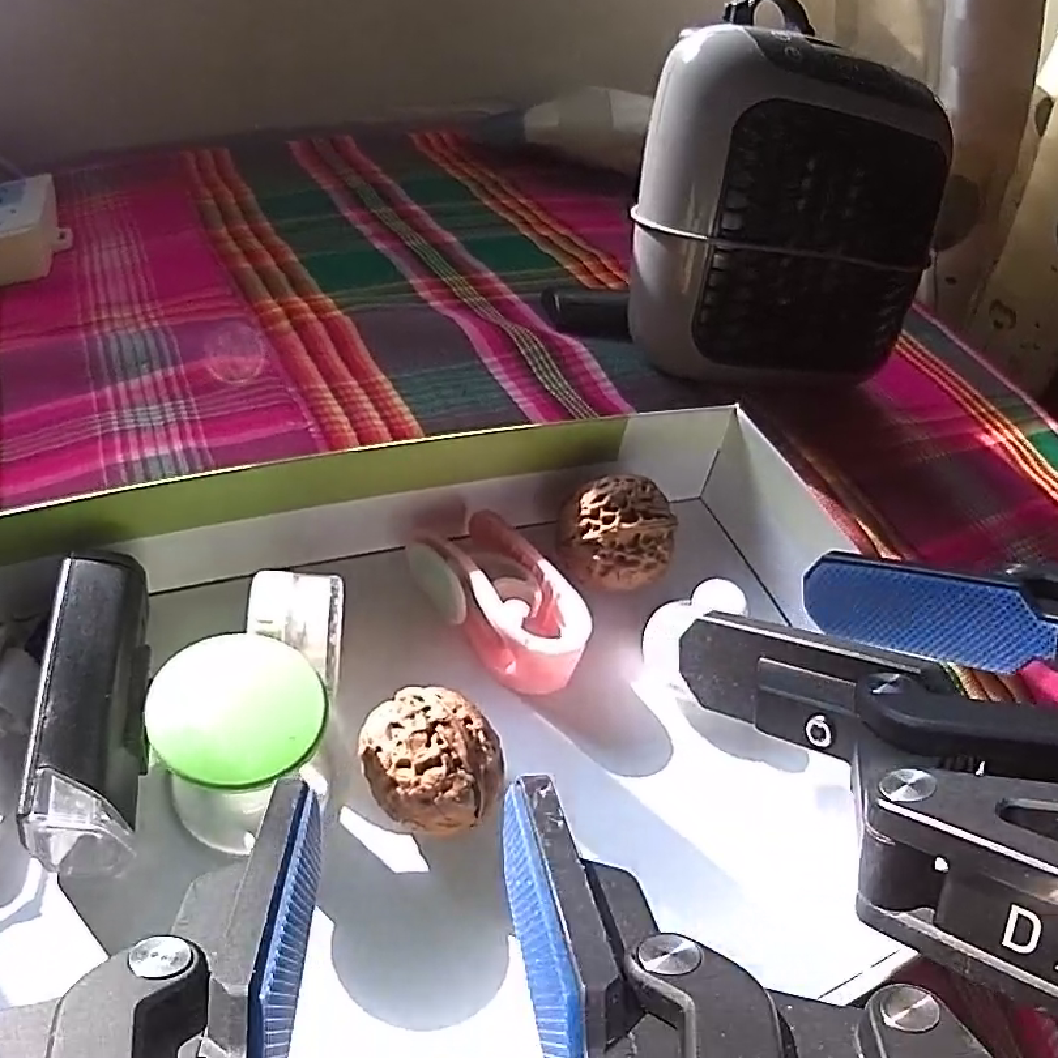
What is the longest measurement of the pink clip at (515, 608)? A rough figure will do. Answer: Around 0.04 meters, longest side.
Determine whether the pink clip at (515, 608) is narrower than 0.055 meters. Answer: Yes
